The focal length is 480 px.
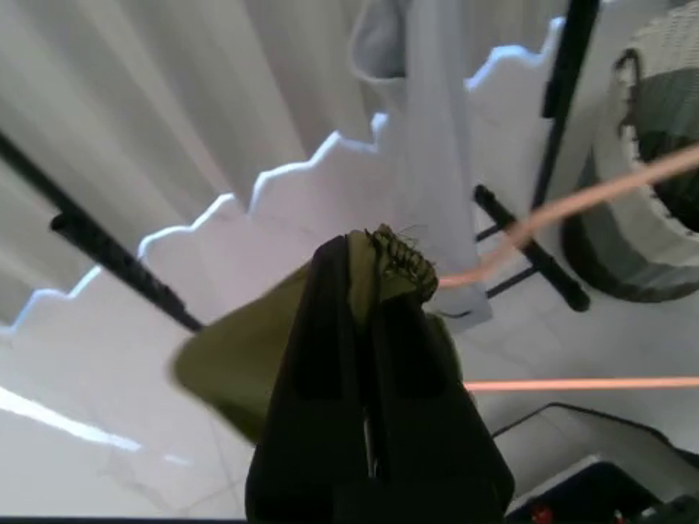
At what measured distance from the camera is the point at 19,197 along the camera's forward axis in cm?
107.9

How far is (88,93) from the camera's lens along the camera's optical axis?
39.60 inches

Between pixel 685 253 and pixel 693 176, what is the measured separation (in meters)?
0.494

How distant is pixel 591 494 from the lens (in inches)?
28.74

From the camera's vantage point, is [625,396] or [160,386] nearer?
[625,396]

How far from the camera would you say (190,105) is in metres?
1.122

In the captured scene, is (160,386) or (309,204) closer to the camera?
(160,386)

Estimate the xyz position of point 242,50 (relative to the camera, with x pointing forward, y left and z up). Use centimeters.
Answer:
(109.0, 25.2, 49.8)

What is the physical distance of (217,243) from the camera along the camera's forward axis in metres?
1.400

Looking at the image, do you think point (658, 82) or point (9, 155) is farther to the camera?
point (658, 82)

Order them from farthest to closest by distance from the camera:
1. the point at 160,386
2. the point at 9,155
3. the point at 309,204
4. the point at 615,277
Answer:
the point at 309,204
the point at 160,386
the point at 615,277
the point at 9,155

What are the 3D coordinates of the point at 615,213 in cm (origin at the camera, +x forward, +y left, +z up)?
(86.3, -46.0, 8.5)

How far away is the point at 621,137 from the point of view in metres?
0.779

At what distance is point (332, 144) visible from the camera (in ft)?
4.864

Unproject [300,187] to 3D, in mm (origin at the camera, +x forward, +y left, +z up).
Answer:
(1438, 151, 228)

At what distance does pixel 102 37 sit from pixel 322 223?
708 millimetres

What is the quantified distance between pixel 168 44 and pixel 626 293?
112.8cm

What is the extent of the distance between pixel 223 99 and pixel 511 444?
0.999 metres

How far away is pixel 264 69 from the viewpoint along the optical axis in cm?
114.6

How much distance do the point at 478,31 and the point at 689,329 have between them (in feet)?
3.203

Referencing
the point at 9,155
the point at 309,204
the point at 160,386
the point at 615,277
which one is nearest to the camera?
the point at 9,155

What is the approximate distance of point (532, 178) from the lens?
132.7cm

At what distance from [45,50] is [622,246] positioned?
1.174 m
